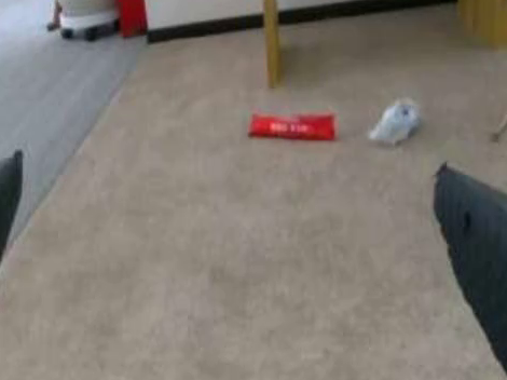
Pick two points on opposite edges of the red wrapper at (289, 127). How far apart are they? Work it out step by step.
Physical size ~ 21.0 cm
Edges: (250, 127), (334, 127)
Size in the image = 334 - 250 = 84 px
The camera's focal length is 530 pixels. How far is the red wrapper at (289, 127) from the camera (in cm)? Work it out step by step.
Distance from the camera = focal length * physical size / size in the image = 530 * 21.0 / 84 = 132.5 cm
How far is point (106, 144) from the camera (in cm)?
152.0
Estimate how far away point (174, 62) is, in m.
2.014
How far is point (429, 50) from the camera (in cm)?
165.8
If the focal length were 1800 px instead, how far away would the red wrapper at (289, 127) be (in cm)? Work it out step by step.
Distance from the camera = focal length * physical size / size in the image = 1800 * 21.0 / 84 = 450.0 cm
